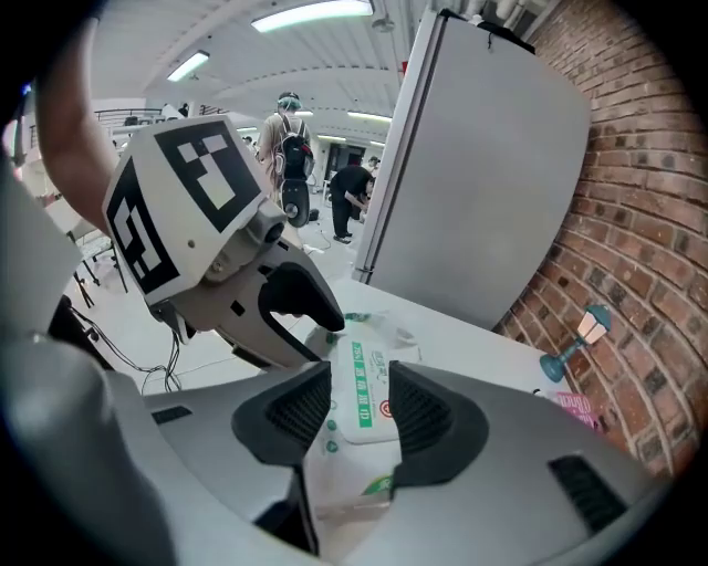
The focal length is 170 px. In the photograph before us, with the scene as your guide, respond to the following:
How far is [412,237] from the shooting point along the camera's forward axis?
435mm

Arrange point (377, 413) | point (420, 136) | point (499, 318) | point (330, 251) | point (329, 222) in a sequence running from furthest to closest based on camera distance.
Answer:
point (329, 222), point (330, 251), point (499, 318), point (420, 136), point (377, 413)

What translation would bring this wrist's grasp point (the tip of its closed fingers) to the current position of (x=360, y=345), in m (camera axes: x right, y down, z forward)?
(0.009, 0.013, 0.060)

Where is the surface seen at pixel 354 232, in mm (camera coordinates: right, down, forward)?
(-55, -857, 2829)

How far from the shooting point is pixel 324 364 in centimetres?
9.8

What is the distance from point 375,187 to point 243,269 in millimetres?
385

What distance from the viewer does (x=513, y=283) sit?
0.405 metres

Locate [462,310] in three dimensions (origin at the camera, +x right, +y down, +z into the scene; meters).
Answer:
(0.349, 0.094, 0.497)

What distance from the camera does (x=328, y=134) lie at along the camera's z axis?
3349mm

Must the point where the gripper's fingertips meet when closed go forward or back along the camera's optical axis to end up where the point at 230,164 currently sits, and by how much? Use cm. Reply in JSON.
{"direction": "back", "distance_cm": 4.6}

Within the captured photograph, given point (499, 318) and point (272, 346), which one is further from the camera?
point (499, 318)

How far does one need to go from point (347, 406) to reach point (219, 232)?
0.455ft

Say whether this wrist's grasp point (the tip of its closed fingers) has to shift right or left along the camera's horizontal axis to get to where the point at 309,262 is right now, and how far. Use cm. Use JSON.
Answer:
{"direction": "left", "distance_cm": 4.2}

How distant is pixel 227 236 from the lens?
65mm

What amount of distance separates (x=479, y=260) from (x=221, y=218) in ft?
1.761

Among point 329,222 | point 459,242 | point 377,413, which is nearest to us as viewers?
point 377,413

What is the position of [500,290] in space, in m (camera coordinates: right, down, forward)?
(0.447, 0.026, 0.429)

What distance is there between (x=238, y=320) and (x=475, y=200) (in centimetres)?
50.2

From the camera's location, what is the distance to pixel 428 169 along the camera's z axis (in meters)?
0.343

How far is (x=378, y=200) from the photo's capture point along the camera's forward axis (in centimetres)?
39.9

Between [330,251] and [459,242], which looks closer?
[459,242]

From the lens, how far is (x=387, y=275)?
51.1 centimetres

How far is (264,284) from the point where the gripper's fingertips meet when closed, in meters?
0.078

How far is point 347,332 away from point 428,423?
0.452ft

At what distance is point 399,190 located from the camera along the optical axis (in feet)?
1.264

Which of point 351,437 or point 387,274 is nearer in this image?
point 351,437

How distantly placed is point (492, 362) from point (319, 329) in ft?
0.985
